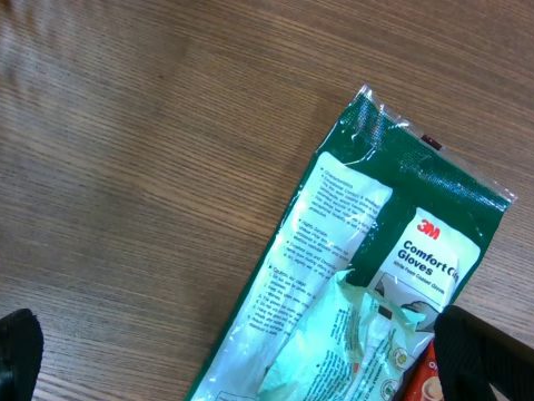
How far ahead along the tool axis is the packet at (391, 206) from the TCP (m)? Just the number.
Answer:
0.133
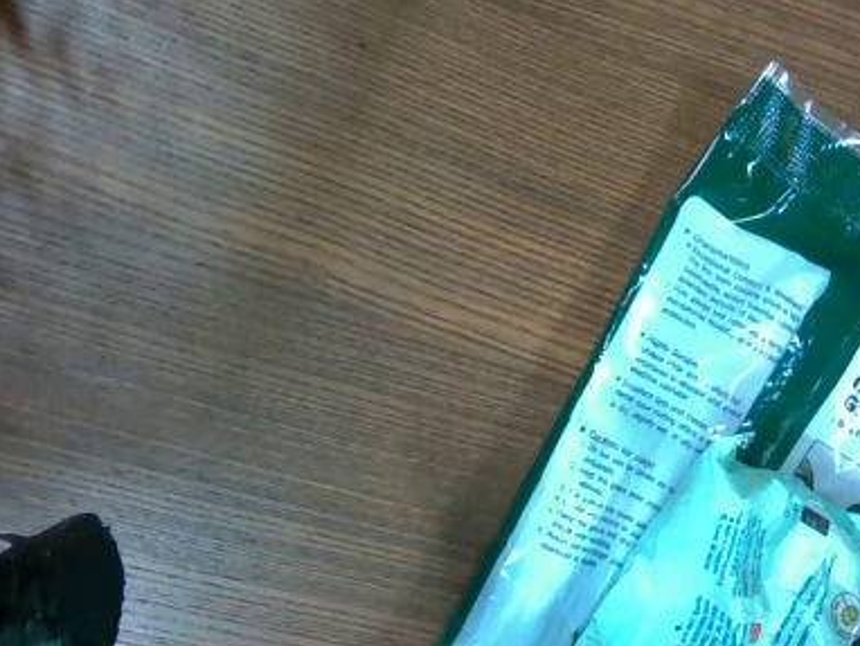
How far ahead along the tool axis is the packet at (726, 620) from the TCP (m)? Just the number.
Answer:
0.069
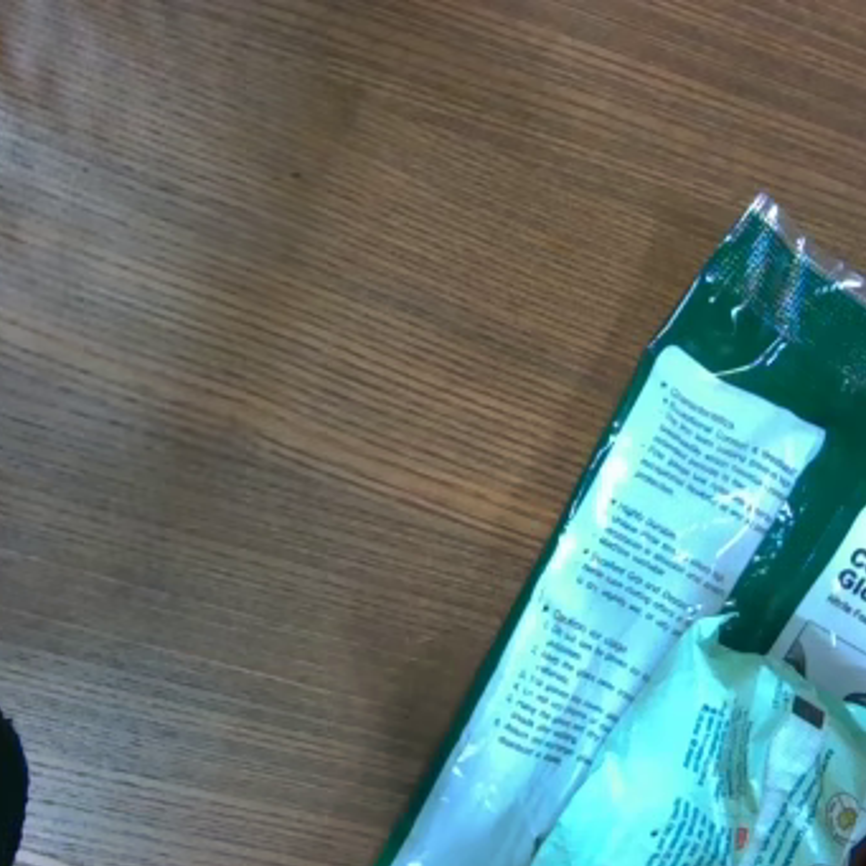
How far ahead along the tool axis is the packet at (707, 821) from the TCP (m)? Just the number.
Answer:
0.069
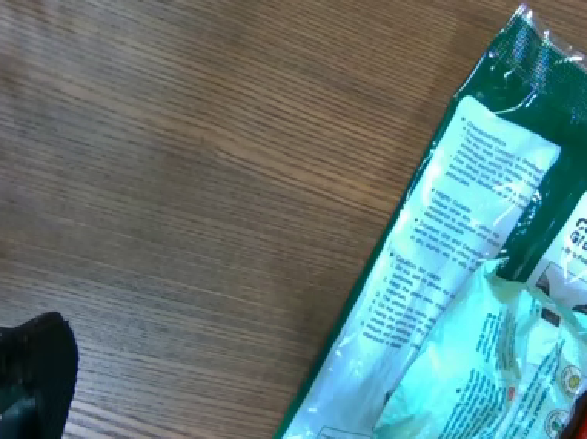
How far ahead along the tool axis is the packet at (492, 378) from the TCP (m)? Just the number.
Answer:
0.071
